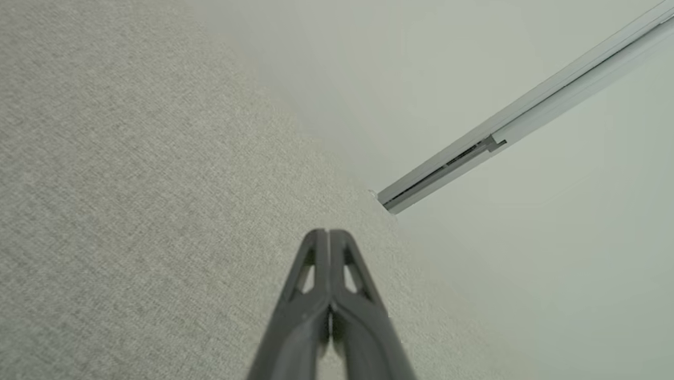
depth order the spot at pixel column 363, row 28 vs the spot at pixel column 555, row 326 - farther - The spot at pixel column 555, row 326
depth order the spot at pixel column 168, row 324 vs the spot at pixel column 45, row 79 - farther - The spot at pixel column 45, row 79
depth order the spot at pixel column 426, row 144 vs the spot at pixel column 225, row 224 - farther - The spot at pixel column 426, row 144
the spot at pixel column 245, row 259 camera distance - 22.8 centimetres
true distance the spot at pixel column 363, row 28 to the spot at pixel column 555, row 326 - 87.8 centimetres
line length the spot at pixel column 426, row 144 to the spot at pixel column 45, row 79 - 70.7 centimetres
